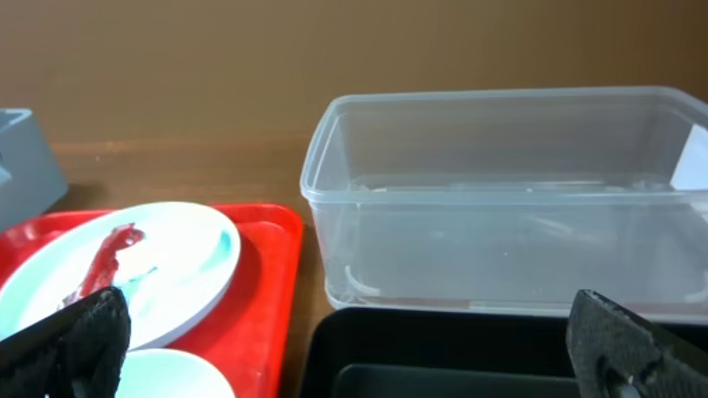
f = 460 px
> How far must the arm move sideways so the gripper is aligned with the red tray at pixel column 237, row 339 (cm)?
Left by 7.9 cm
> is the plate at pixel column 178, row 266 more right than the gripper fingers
No
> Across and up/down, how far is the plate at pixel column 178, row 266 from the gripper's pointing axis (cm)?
Left by 14.5 cm, then down by 18.4 cm
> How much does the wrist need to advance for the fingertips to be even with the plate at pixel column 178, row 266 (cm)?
23.5 cm
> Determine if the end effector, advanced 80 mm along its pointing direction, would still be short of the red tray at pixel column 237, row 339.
Yes
